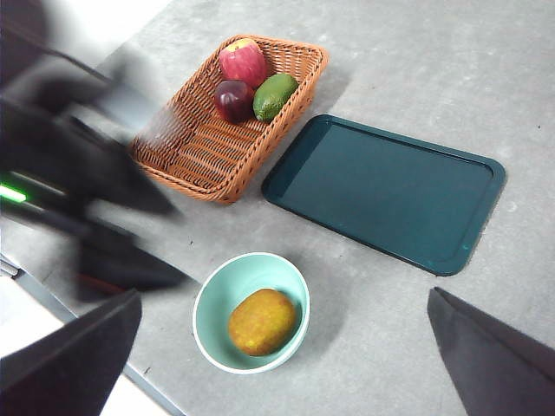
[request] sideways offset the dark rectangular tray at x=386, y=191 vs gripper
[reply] right: 12.4 cm
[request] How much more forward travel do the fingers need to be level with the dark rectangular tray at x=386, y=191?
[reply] 34.7 cm
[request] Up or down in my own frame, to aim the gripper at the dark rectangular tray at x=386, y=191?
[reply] down
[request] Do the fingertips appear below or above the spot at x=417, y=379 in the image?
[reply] above
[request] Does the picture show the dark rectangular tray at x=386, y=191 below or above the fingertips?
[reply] above
